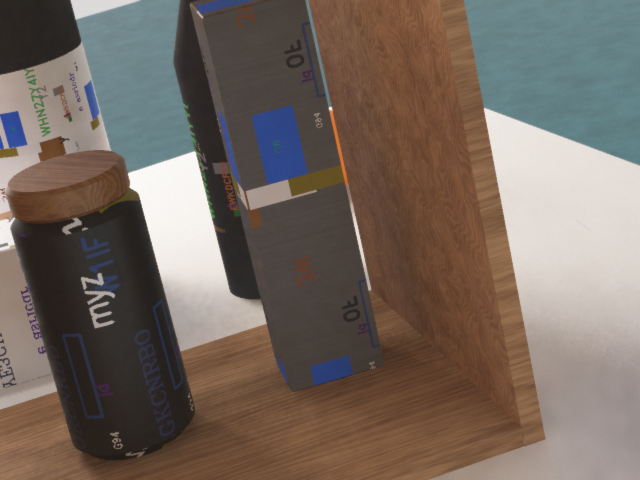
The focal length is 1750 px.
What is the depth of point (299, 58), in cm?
79.1
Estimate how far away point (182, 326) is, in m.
0.975
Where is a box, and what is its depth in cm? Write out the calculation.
Location: (289, 187)
Opposite edges: (236, 198), (342, 172)
Span in pixels = √((342 − 236)² + (198 − 172)²) = 109 px
Physical span ≈ 5.3 cm
Distance = focal length × physical span ÷ span in pixels = 1750 × 5.3 ÷ 109 = 85.1 cm
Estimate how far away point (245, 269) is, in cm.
98.4
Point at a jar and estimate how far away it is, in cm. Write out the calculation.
Location: (100, 304)
Opposite edges: (60, 156), (138, 456)
Span in pixels = √((138 − 60)² + (456 − 156)²) = 310 px
Physical span ≈ 14.3 cm
Distance = focal length × physical span ÷ span in pixels = 1750 × 14.3 ÷ 310 = 80.7 cm
